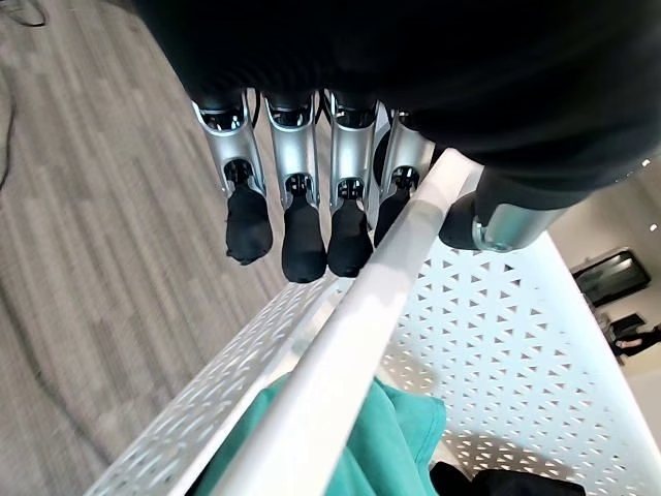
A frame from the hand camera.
Operator: Depth reading at the point at (192, 70)?
Robot: It's 70 millimetres away.
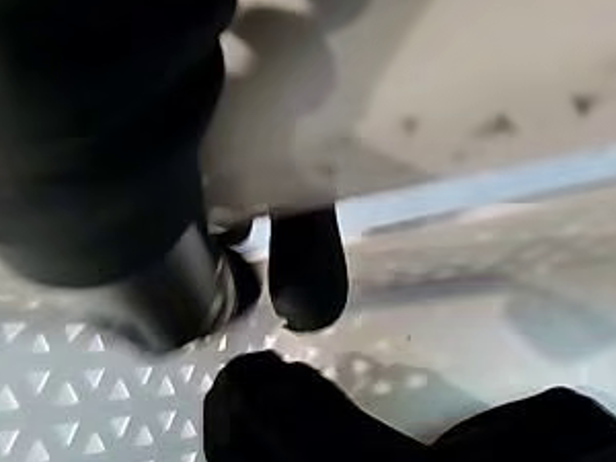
Operator: Depth reading at the point at (372, 116)?
Robot: It's 104 millimetres away.
